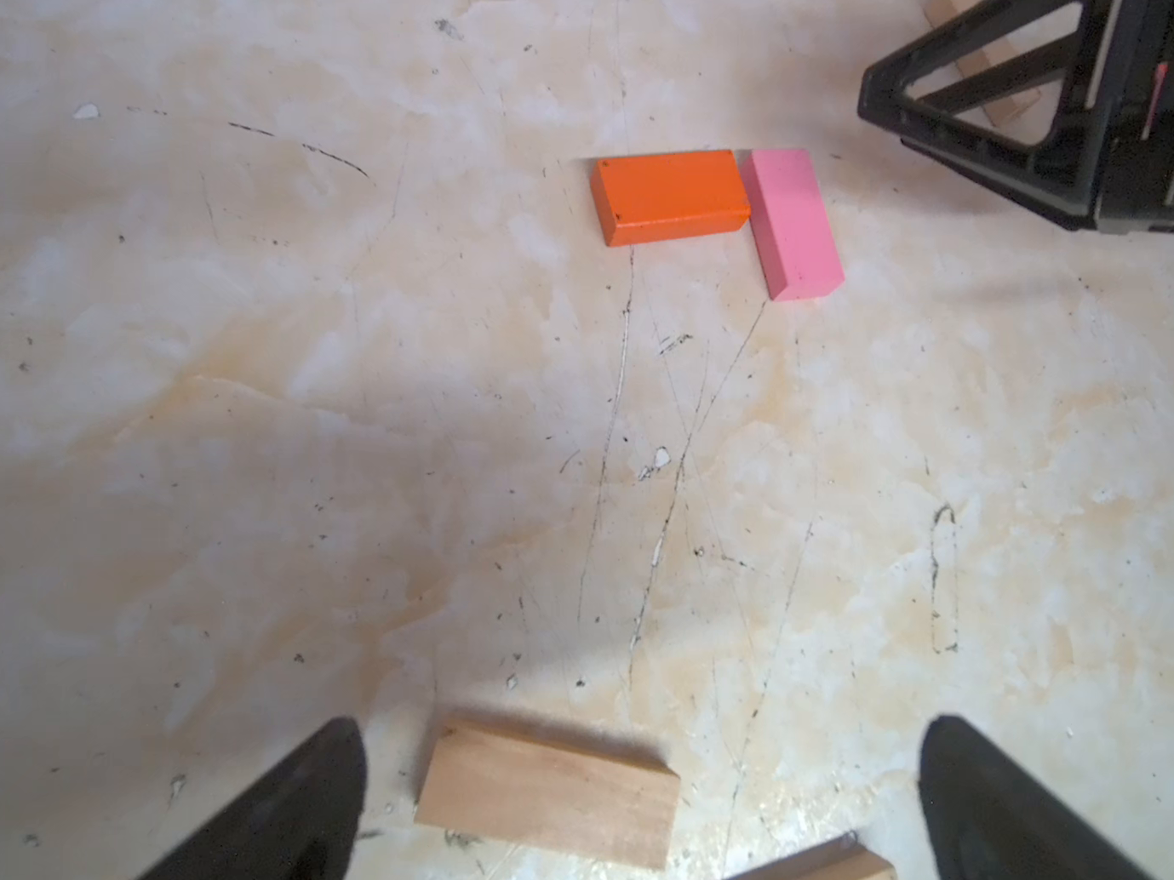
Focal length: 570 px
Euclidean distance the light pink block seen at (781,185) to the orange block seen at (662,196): 5.6 cm
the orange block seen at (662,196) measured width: 3.2 cm
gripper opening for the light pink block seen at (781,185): 3.4 cm
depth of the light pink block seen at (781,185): 24.5 cm
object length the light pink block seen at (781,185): 6.3 cm
